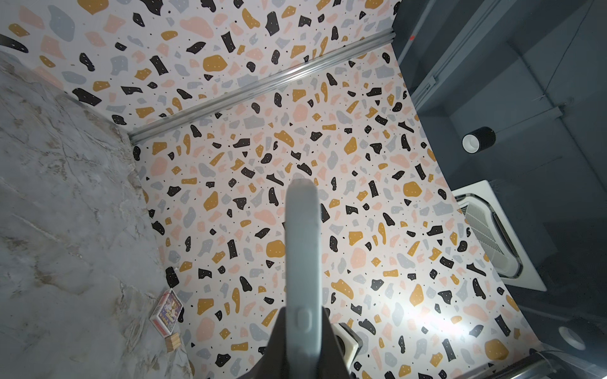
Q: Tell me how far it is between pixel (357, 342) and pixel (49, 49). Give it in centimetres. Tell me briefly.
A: From pixel (357, 342) to pixel (49, 49) it is 71.6 cm.
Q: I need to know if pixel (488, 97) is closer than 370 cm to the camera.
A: yes
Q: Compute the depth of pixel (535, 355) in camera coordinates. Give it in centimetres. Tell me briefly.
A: From where the picture was taken, pixel (535, 355) is about 61.2 cm away.
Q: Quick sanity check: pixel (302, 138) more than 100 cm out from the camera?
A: no
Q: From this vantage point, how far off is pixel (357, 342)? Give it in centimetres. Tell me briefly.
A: The camera is separated from pixel (357, 342) by 21.1 cm.
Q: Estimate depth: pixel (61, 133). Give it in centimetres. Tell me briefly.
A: Looking through the camera, pixel (61, 133) is about 43.2 cm away.
